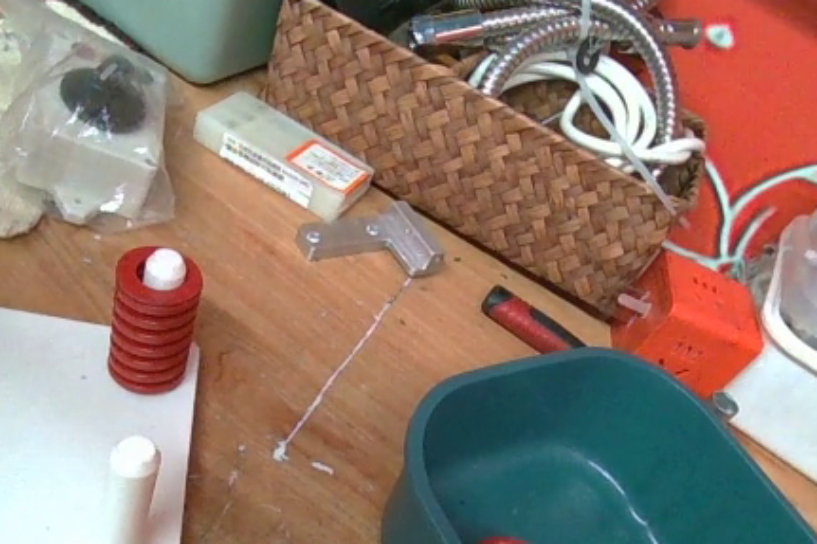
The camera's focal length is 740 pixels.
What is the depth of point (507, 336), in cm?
41.8
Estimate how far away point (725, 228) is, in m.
0.57
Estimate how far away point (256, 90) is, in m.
0.48
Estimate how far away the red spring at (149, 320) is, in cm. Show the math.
Physical size ≈ 2.8 cm
Opposite edges: (112, 317), (193, 324)
Apparent size = sqrt((193 - 112)^2 + (324 - 317)^2) = 81 px
Distance from the camera = focal length * physical size / apparent size = 740 * 2.8 / 81 = 25.6 cm
